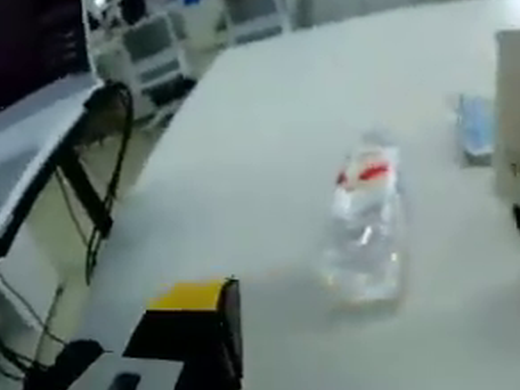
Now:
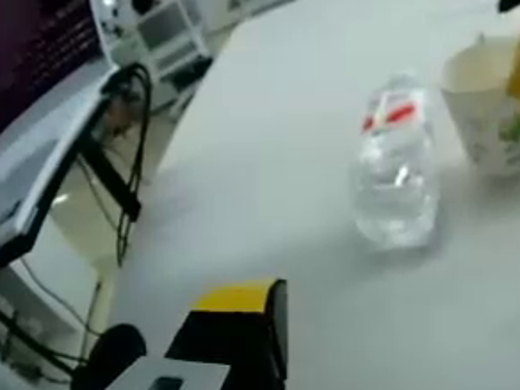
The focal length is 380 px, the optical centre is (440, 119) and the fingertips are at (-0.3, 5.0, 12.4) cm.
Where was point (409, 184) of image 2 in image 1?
[375, 242]
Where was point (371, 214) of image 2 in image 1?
[338, 267]
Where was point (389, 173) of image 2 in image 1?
[356, 230]
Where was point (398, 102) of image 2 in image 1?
[370, 160]
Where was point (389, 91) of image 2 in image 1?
[363, 147]
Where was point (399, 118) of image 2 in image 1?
[370, 177]
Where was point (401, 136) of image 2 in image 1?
[370, 195]
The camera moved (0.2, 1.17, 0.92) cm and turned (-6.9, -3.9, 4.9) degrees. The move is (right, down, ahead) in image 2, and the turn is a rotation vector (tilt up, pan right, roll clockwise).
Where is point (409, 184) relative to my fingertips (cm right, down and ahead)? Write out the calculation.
Same point in image 1: (375, 242)
Lens distortion: too large to triangulate
Depth ≈ 24.3 cm
Right of the camera = (x - centre x) × depth / focal length = (409 - 440) × 24.3 / 380 = -2.0 cm
Down from the camera = (y - centre y) × depth / focal length = (184 - 119) × 24.3 / 380 = 4.2 cm
From the fingertips = (right, down, depth) - fingertips = (-2.0, 4.2, 24.3) - (-0.3, 5.0, 12.4) = (-1.7, -0.8, 11.9) cm
Would the fingertips close on that exact spot? no
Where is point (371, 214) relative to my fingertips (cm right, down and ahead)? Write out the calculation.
Same point in image 1: (338, 267)
Lens distortion: too large to triangulate
Depth ≈ 24.6 cm
Right of the camera ≈ -4.6 cm
Down from the camera ≈ 6.4 cm
From the fingertips = (right, down, depth) - fingertips = (-4.6, 6.4, 24.6) - (-0.3, 5.0, 12.4) = (-4.3, 1.4, 12.2) cm
Would the fingertips close on that exact spot? no
